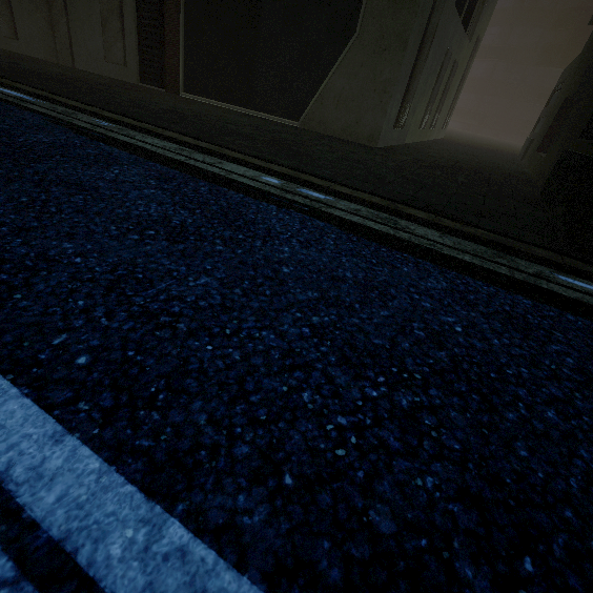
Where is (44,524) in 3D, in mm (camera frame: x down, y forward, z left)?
(534, 747, 592)

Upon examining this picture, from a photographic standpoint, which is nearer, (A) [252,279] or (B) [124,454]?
(B) [124,454]

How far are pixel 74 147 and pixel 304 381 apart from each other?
12.2 feet

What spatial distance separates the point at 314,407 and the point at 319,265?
1.19m

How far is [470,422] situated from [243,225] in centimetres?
195

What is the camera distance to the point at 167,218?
240cm

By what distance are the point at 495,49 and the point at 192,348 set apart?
1958 inches

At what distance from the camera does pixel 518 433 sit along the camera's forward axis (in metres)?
1.31

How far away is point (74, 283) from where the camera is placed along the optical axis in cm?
154

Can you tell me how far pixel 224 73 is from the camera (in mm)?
9428

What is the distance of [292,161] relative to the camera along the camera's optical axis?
484 cm

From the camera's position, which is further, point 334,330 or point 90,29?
point 90,29

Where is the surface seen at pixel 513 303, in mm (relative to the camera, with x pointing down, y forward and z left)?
(49, 2333, -1461)

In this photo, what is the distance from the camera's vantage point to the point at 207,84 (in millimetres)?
9786

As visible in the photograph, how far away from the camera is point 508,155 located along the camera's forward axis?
1574 centimetres

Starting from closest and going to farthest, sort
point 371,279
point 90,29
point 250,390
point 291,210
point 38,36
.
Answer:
point 250,390, point 371,279, point 291,210, point 90,29, point 38,36

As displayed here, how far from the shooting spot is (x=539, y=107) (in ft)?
122

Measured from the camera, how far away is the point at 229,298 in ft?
5.58

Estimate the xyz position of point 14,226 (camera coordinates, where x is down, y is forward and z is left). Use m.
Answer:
(-0.40, 1.87, 1.61)

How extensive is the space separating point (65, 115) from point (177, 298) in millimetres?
4967

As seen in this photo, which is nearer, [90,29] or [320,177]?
[320,177]

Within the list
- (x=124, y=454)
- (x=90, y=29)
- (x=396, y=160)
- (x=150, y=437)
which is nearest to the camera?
(x=124, y=454)

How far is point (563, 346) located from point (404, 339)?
1010 millimetres
